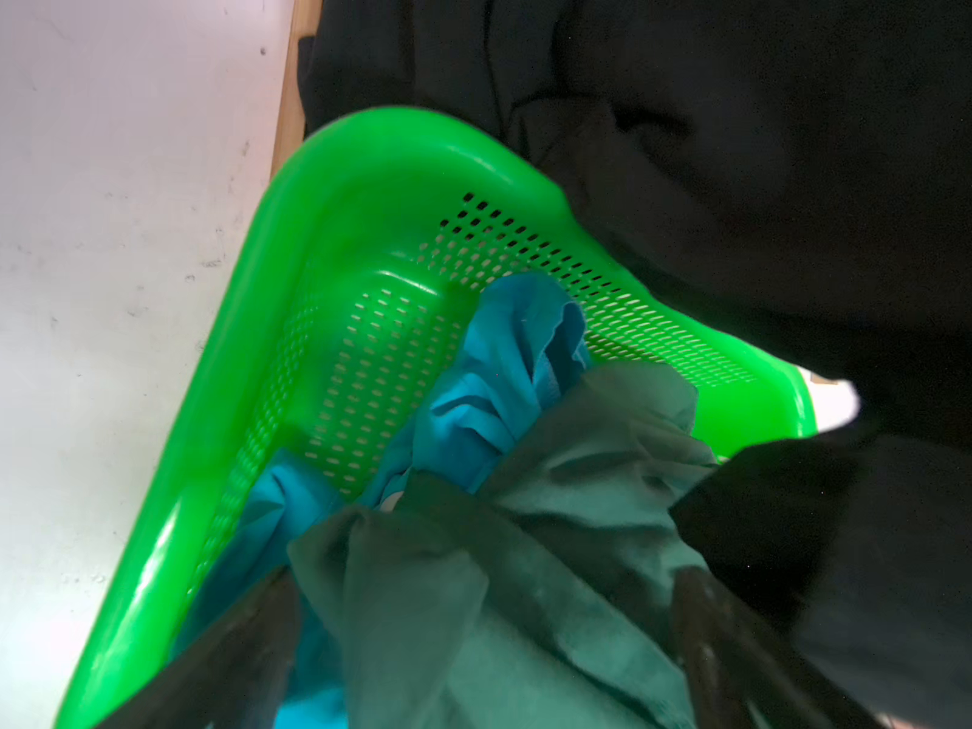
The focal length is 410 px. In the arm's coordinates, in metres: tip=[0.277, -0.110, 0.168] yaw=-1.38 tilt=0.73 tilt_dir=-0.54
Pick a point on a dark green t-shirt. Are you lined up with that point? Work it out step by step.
Dark green t-shirt: at (526, 536)
Spot straight below the gripper: (343, 469)
Error right in the picture ≈ 0.042 m
Error up in the picture ≈ -0.008 m
Picture right, in the arm's axes = (cos(yaw), sin(yaw)) = (cos(-1.38), sin(-1.38)) = (0.190, -0.982)
Picture up, in the arm's axes = (-sin(yaw), cos(yaw)) = (0.982, 0.190)
Move = error right × picture right + error up × picture up = 0.042 × (0.190, -0.982) + (-0.008) × (0.982, 0.190) = (0.000, -0.043) m
Goal = tip + move = (0.277, -0.110) + (0.000, -0.043) = (0.277, -0.153) m
Length of the move = √(0.000² + (-0.043)²) = 0.043 m
Lined up (within 0.02 m)? 0.043 ≥ 0.02, so no
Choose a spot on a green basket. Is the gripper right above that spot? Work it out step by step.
Green basket: at (338, 208)
Spot straight below the gripper: (343, 469)
Error right in the picture ≈ -0.019 m
Error up in the picture ≈ 0.106 m
Picture right, in the arm's axes = (cos(yaw), sin(yaw)) = (cos(-1.38), sin(-1.38)) = (0.190, -0.982)
Picture up, in the arm's axes = (-sin(yaw), cos(yaw)) = (0.982, 0.190)
Move = error right × picture right + error up × picture up = -0.019 × (0.190, -0.982) + 0.106 × (0.982, 0.190) = (0.100, 0.039) m
Goal = tip + move = (0.277, -0.110) + (0.100, 0.039) = (0.377, -0.071) m
Length of the move = √(0.100² + 0.039²) = 0.107 m
Lined up (within 0.02 m)? 0.107 ≥ 0.02, so no
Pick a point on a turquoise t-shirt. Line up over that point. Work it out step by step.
Turquoise t-shirt: at (496, 384)
Spot straight below the gripper: (343, 469)
Error right in the picture ≈ 0.060 m
Error up in the picture ≈ 0.043 m
Picture right, in the arm's axes = (cos(yaw), sin(yaw)) = (cos(-1.38), sin(-1.38)) = (0.190, -0.982)
Picture up, in the arm's axes = (-sin(yaw), cos(yaw)) = (0.982, 0.190)
Move = error right × picture right + error up × picture up = 0.060 × (0.190, -0.982) + 0.043 × (0.982, 0.190) = (0.054, -0.051) m
Goal = tip + move = (0.277, -0.110) + (0.054, -0.051) = (0.331, -0.161) m
Length of the move = √(0.054² + (-0.051)²) = 0.074 m
Lined up before moving (within 0.02 m)? 0.074 ≥ 0.02, so no
